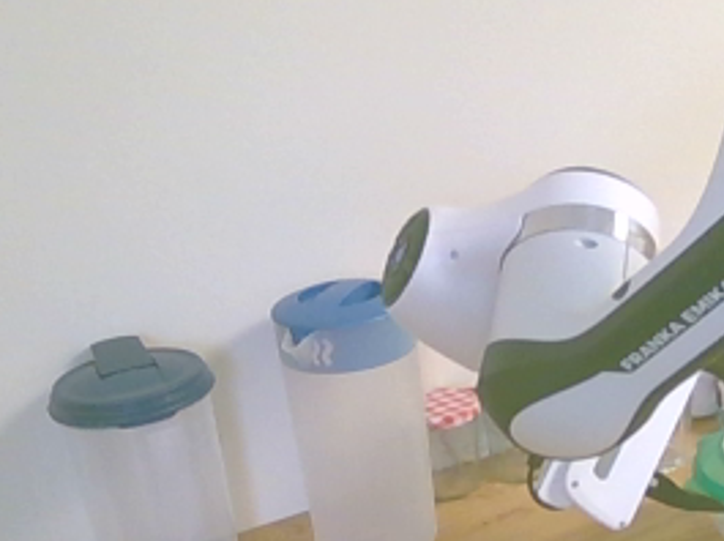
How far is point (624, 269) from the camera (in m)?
0.621
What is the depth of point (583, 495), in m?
0.781
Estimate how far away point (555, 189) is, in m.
0.646
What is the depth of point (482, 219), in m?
0.664
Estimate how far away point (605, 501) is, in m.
0.792
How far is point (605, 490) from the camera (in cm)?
79.0
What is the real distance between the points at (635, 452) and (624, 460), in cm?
1.1
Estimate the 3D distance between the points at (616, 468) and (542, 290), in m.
0.220
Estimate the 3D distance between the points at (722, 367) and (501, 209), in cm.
25.6
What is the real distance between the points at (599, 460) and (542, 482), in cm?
4.5
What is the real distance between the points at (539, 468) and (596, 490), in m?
0.047
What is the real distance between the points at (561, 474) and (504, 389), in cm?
18.7
